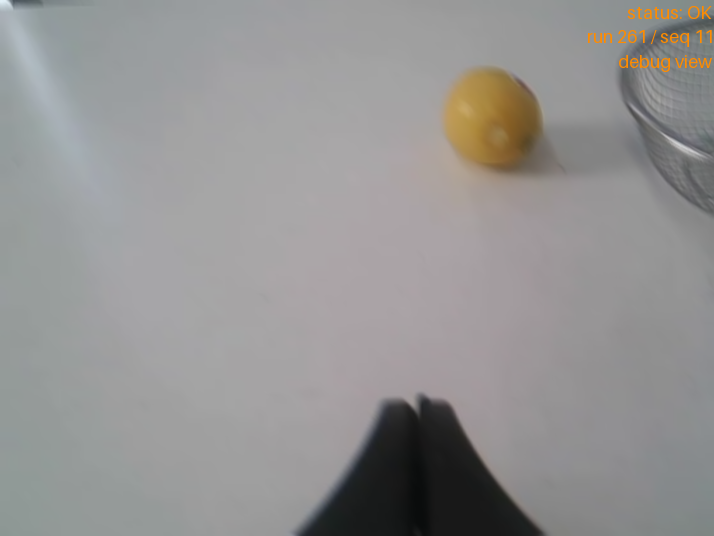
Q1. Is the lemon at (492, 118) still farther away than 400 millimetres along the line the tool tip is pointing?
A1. No.

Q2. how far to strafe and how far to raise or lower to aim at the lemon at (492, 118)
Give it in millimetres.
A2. 48 millimetres to the right and 31 millimetres up in the tool frame.

